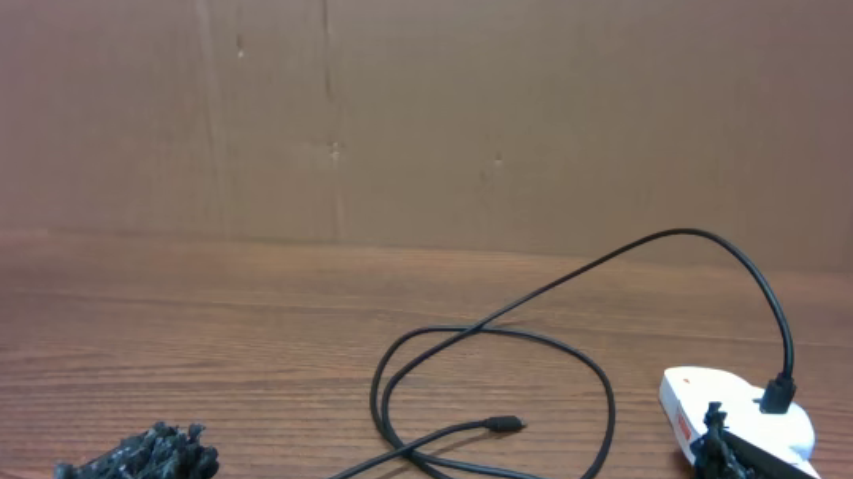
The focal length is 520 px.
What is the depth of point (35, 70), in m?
0.595
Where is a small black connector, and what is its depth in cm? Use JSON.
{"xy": [779, 392], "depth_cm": 29.0}
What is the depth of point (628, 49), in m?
0.538
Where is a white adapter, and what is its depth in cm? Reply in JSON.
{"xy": [695, 386], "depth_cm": 36.0}
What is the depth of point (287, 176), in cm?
62.4
